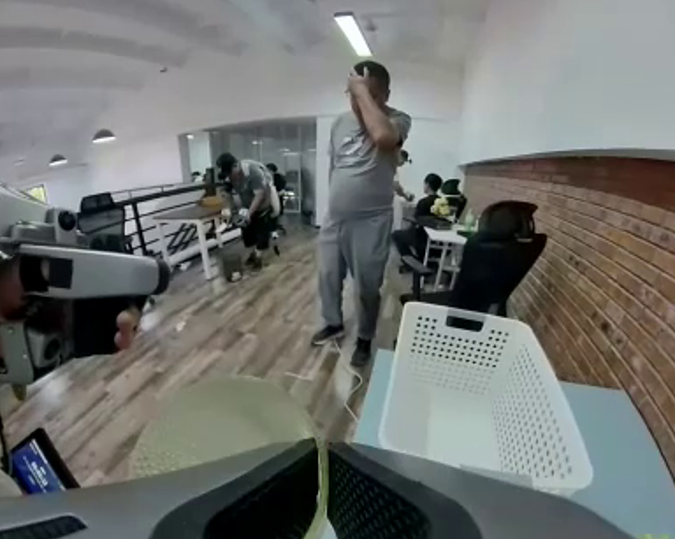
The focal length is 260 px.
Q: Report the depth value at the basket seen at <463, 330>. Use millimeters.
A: 503 millimeters
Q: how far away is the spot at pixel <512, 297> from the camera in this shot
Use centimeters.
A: 162.4 centimeters
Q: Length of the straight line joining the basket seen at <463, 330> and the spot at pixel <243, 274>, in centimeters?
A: 286.7 centimeters
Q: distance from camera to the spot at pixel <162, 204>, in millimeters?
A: 3288 millimeters
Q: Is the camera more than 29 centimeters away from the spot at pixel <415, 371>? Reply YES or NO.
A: YES
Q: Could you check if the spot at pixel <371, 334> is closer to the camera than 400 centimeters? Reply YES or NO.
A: YES
